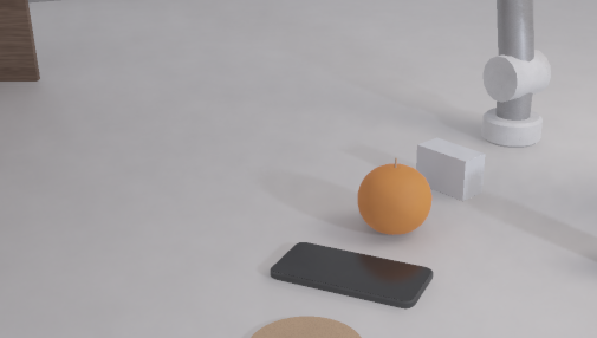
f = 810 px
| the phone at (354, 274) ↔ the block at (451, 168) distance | 9.3 inches. |
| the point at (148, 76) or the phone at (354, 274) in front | The phone at (354, 274). |
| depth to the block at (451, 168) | 37.1 inches. |
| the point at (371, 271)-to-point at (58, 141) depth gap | 14.7 inches. |
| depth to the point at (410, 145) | 43.8 inches. |
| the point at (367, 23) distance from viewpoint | 72.3 inches. |
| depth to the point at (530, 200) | 37.0 inches. |
